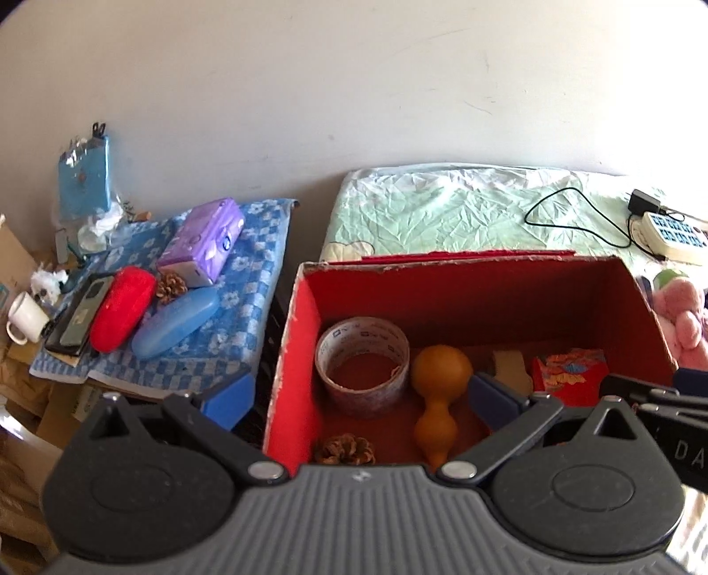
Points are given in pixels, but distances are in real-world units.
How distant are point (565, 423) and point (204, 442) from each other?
0.315 ft

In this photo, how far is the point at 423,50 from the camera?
0.437m

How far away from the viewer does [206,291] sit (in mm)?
425

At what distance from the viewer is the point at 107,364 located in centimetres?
37.8

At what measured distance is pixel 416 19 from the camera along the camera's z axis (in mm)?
395

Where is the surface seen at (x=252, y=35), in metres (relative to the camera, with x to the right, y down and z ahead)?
(-0.197, -0.453, 0.421)

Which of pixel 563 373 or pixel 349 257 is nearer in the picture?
pixel 563 373

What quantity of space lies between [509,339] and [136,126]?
81.5 centimetres

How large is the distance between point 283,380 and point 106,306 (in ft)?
1.216

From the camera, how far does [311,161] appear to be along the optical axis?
616 mm

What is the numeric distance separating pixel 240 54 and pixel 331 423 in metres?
0.606

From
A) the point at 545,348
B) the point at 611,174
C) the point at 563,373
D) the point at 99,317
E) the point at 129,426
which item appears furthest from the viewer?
the point at 611,174

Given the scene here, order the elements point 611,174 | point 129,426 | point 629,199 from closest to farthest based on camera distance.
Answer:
point 129,426 → point 629,199 → point 611,174

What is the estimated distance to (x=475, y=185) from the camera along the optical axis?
0.545 metres

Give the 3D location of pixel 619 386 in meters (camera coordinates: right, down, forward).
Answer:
(0.117, 0.043, 0.114)

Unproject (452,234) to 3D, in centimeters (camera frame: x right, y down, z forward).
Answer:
(12.6, -8.6, 46.1)

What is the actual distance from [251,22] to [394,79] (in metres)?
0.281

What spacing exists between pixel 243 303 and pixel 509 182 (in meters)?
0.499

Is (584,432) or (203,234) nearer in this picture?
(584,432)

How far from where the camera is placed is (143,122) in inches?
20.86

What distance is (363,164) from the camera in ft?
2.013

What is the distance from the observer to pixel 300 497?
0.050 m

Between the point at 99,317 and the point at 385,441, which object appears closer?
the point at 385,441
